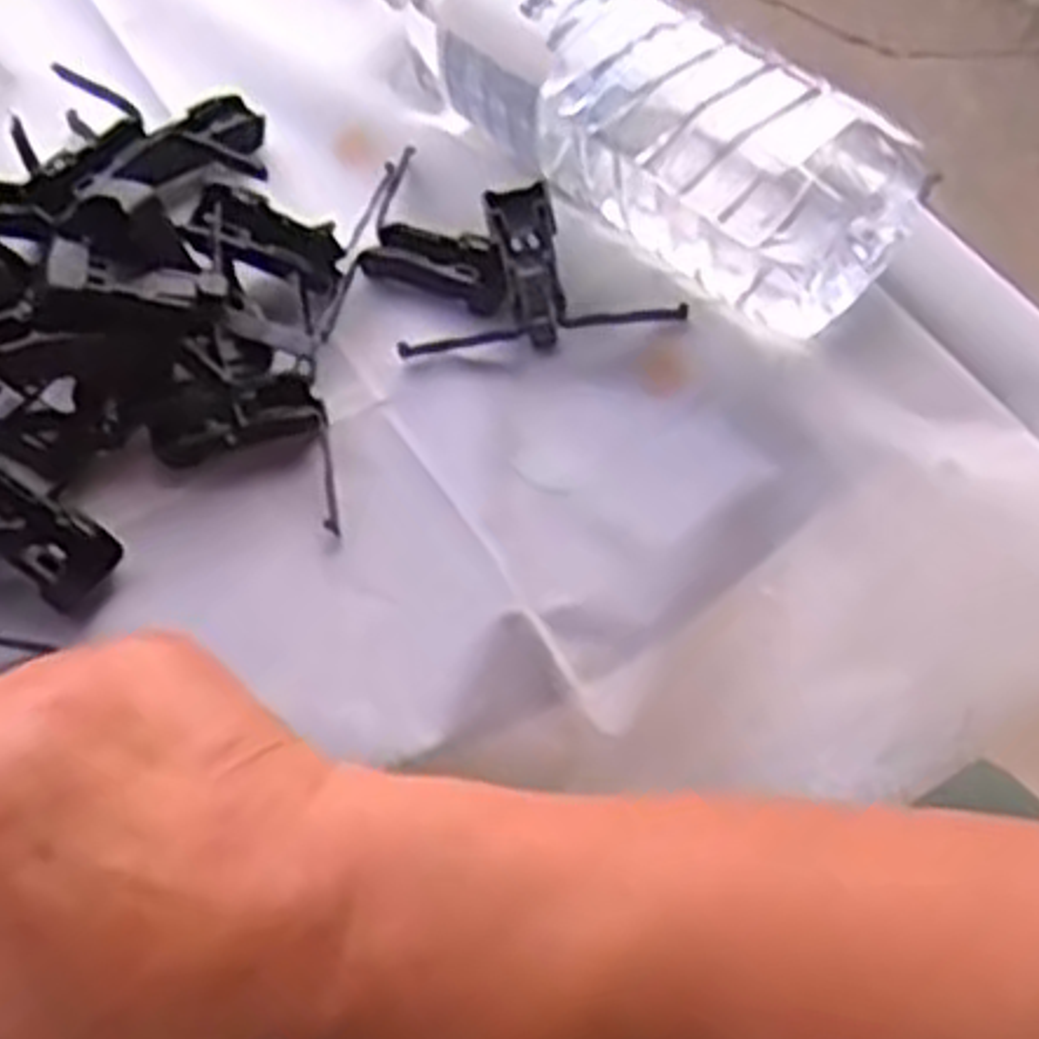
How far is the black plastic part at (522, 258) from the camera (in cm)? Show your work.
Endpoints: (357, 262), (686, 318)
True size ≈ 10.0 cm
Size in pixels = √((686 − 357)² + (318 − 262)²) = 334 px
Focal length ≈ 1400 px
Depth = focal length × true size ÷ size in pixels = 1400 × 10.0 ÷ 334 = 41.9 cm
